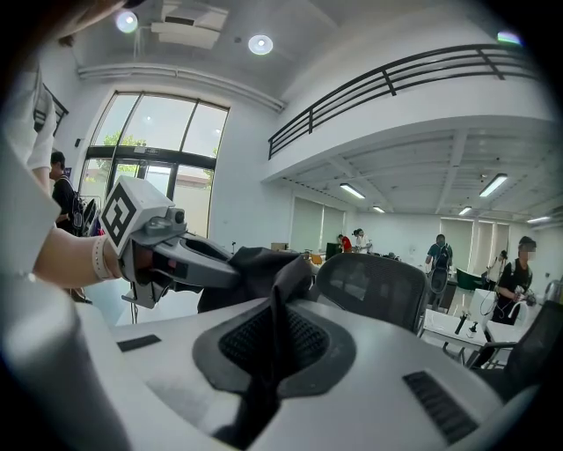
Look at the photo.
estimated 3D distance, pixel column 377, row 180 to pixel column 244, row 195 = 3.30 metres.
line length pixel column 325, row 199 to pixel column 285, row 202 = 1.75 metres.
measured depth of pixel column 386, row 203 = 3.83 metres.
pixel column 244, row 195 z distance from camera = 3.14 metres.
